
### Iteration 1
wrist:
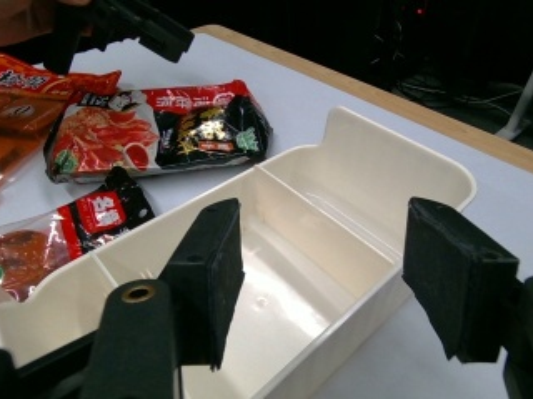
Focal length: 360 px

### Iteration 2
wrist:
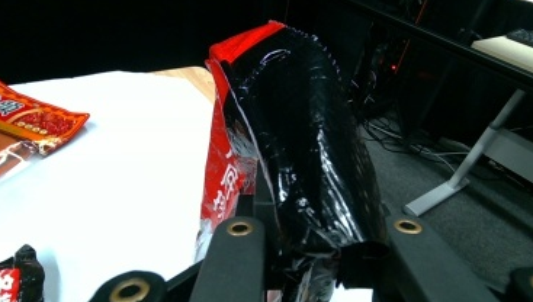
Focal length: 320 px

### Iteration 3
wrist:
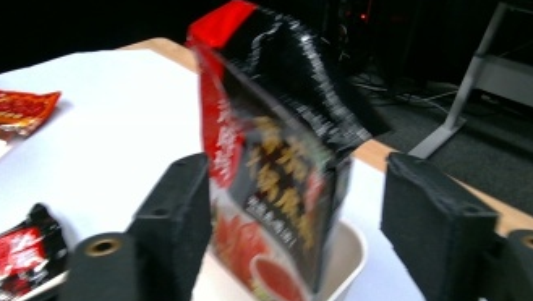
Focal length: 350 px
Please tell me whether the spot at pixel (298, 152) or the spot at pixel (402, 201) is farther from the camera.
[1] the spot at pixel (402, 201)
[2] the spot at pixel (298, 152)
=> [2]
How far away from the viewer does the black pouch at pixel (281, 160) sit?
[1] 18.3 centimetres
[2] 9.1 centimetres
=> [1]
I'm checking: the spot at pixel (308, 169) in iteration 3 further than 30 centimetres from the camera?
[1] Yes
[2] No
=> [2]
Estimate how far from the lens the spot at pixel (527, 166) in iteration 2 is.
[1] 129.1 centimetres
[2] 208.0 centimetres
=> [1]
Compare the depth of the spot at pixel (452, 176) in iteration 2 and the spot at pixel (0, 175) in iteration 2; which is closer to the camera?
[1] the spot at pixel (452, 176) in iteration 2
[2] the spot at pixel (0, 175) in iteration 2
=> [2]
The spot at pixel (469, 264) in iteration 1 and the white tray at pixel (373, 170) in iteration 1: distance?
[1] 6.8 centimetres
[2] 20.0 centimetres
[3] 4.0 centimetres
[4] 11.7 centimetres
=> [2]
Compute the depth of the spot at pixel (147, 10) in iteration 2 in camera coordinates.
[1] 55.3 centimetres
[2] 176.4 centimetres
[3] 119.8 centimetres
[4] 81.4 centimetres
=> [3]
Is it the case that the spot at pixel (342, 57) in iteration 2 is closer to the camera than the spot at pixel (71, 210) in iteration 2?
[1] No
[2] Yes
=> [1]
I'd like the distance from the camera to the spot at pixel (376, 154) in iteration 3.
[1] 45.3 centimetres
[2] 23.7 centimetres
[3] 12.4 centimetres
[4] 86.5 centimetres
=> [1]
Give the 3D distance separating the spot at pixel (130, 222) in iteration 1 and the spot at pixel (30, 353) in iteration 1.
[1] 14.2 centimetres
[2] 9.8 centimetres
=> [1]
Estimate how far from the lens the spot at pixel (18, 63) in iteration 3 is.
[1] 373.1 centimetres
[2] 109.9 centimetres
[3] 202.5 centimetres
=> [2]
